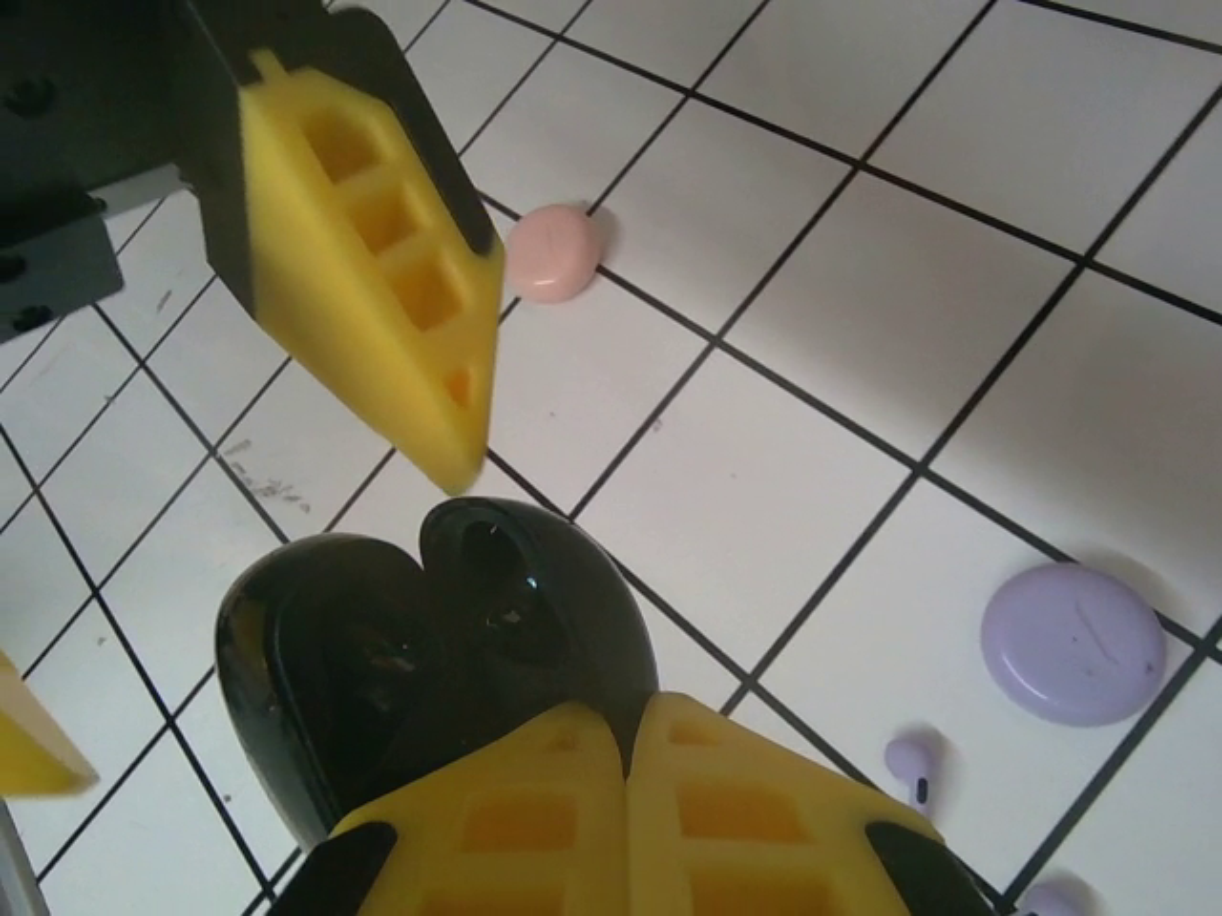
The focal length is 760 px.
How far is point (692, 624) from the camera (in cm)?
28.8
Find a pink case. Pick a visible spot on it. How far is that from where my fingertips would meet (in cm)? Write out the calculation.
Where the fingertips would meet: pixel (627, 744), depth ≈ 9.3 cm
Pink case: pixel (558, 252), depth ≈ 34.8 cm
Forward = object depth - fingertip depth = 34.8 - 9.3 = 25.5 cm
Right of the fingertips ≈ -2.6 cm
Down from the fingertips ≈ -13.3 cm
Distance = sqrt(forward^2 + right^2 + down^2) = sqrt(25.5^2 + (-2.6)^2 + (-13.3)^2) = 28.9 cm
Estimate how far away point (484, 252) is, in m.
0.118
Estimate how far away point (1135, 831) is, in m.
0.221
